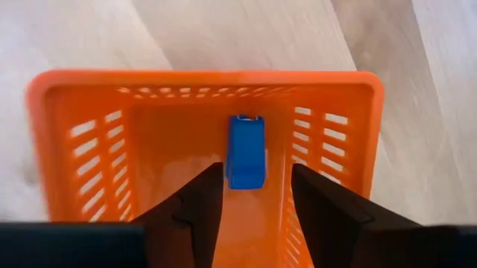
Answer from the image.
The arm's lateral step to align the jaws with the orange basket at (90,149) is 6.5 cm to the left.
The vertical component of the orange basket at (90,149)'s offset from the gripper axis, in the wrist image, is 1.9 cm up.
